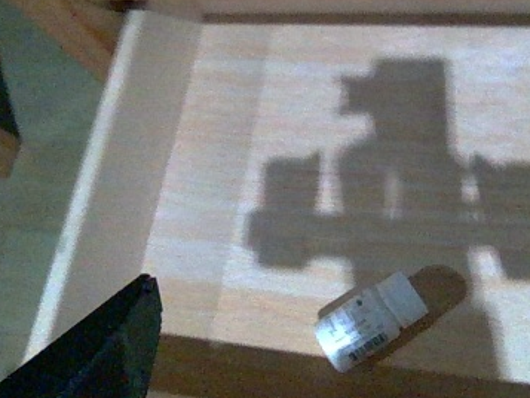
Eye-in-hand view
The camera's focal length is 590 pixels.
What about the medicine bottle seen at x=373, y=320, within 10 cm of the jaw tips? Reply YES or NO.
NO.
